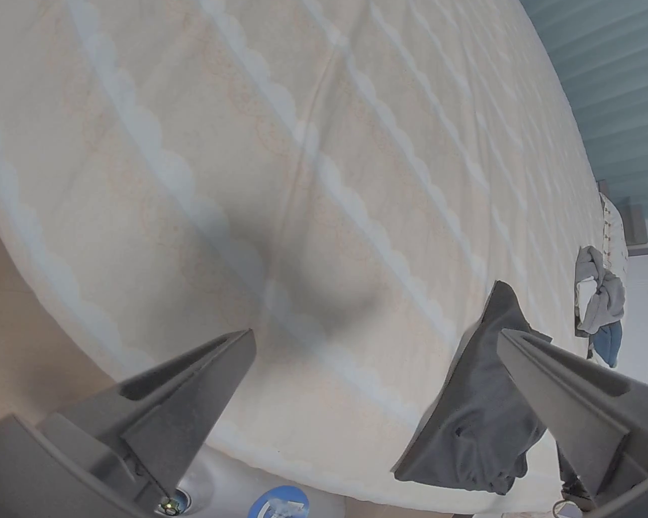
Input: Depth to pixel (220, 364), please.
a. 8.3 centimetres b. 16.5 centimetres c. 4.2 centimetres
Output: a
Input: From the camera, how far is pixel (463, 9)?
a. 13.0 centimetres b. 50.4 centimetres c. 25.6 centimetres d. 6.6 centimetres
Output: c
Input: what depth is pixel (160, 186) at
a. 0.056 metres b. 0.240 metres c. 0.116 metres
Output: c
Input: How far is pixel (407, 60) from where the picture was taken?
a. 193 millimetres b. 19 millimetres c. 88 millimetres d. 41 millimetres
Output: a
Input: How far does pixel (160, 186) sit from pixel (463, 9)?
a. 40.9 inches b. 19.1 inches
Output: b
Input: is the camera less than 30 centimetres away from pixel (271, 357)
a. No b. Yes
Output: b
